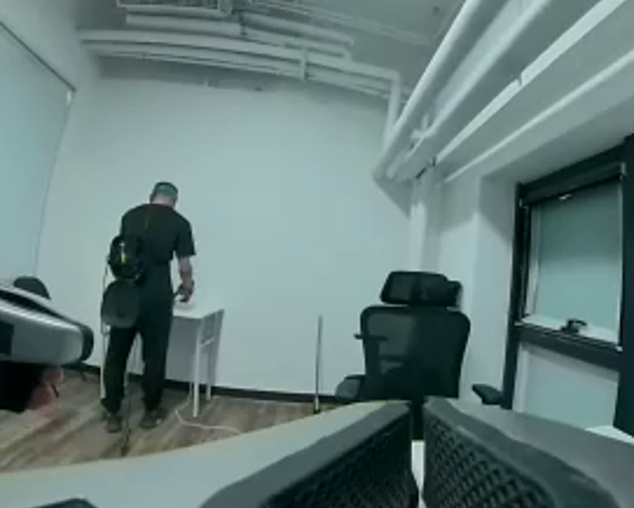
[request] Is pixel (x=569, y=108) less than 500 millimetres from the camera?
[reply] nope
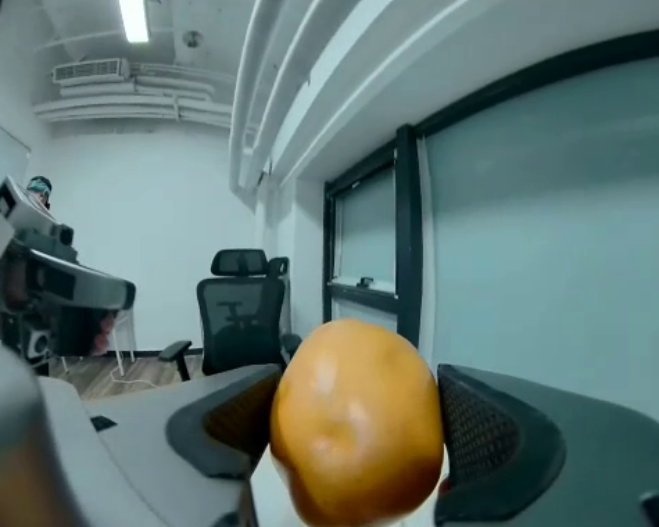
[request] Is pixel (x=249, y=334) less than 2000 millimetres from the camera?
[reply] yep
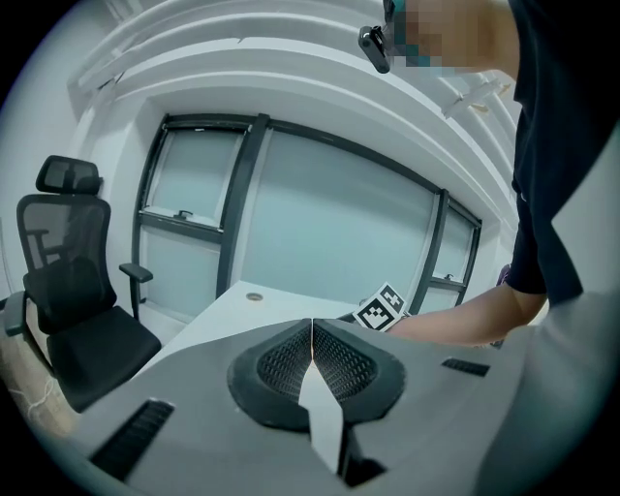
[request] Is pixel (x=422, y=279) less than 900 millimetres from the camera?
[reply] nope
